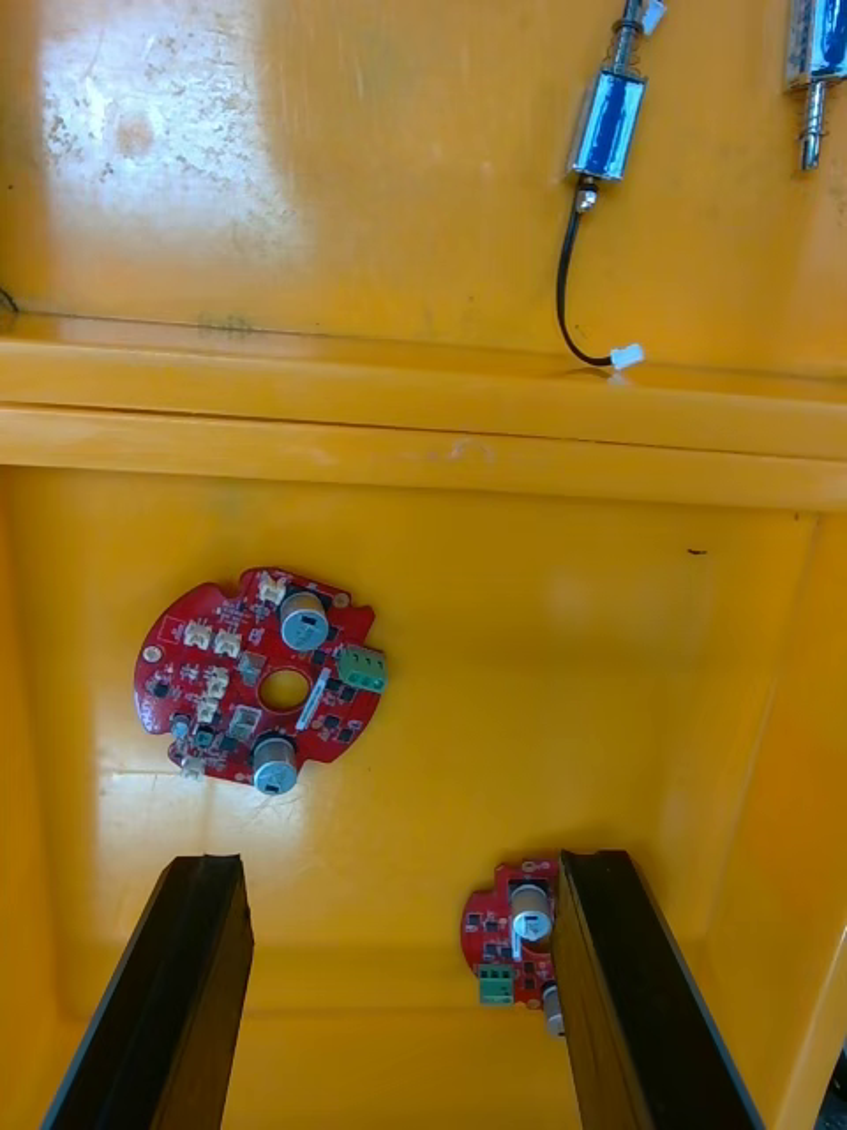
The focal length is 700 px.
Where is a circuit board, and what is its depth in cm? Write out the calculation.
Location: (203, 673)
Edges: (136, 700), (379, 654)
Size in pixels = sqrt((379 - 136)^2 + (700 - 654)^2) = 247 px
True size ≈ 9.0 cm
Distance from the camera = focal length * true size / size in pixels = 700 * 9.0 / 247 = 25.5 cm
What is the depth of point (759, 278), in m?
0.237
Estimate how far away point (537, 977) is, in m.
0.321
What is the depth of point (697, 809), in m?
0.307
